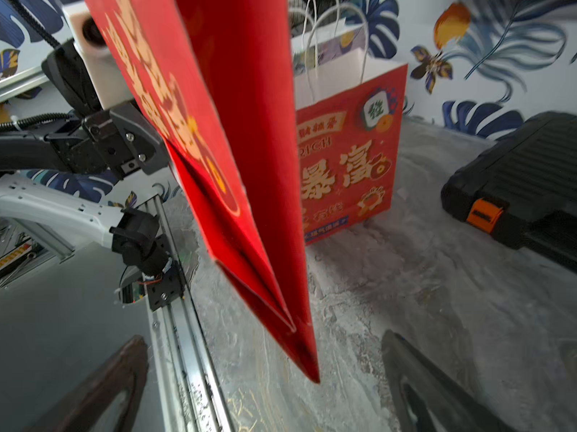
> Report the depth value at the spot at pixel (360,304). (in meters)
0.410 m
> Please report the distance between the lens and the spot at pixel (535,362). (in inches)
12.8 in
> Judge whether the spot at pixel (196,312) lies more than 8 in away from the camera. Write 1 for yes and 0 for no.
1
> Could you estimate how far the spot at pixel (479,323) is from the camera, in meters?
0.361 m
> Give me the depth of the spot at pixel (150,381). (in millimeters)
390 mm
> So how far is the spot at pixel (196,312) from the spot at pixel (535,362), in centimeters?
50.0 cm
